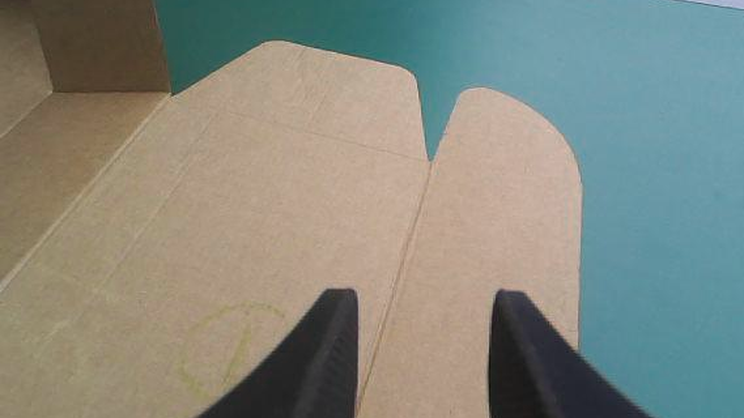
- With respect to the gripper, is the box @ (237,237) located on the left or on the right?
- Left
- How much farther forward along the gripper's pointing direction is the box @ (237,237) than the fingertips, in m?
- 0.18 m
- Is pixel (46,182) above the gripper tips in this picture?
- Yes
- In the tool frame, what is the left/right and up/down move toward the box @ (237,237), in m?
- Left: 0.09 m and down: 0.07 m
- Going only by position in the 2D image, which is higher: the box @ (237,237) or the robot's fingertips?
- The box @ (237,237)
